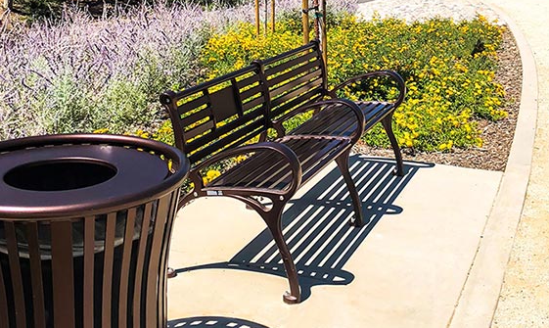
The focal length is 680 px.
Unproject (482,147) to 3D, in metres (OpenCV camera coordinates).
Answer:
(1.88, -0.15, 6.11)

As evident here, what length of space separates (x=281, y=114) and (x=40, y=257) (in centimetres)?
314

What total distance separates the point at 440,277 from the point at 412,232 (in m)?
0.60

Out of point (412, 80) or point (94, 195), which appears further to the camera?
point (412, 80)

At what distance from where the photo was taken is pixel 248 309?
344cm

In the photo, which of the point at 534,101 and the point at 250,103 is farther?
the point at 534,101

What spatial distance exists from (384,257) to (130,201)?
2290mm

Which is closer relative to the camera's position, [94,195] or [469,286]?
[94,195]

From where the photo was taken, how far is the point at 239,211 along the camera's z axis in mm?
4669

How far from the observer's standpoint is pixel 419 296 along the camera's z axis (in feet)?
11.7

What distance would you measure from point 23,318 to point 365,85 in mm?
6058

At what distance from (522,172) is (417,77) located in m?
2.86

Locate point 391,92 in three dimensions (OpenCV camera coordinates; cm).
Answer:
(127, -77, 732)

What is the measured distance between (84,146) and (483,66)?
24.6ft

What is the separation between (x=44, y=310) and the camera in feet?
6.83

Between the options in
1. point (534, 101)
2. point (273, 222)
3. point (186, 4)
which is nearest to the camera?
point (273, 222)

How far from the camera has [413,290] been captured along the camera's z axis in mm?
3623

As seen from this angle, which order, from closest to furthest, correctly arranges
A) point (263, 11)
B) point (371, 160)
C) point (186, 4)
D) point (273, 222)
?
point (273, 222)
point (371, 160)
point (186, 4)
point (263, 11)

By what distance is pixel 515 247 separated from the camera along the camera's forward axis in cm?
420

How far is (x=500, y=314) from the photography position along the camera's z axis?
3.48 metres

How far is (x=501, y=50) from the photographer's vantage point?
11250 millimetres

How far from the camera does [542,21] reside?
1536 cm

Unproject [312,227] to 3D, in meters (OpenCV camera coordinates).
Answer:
(0.25, 0.41, 4.42)
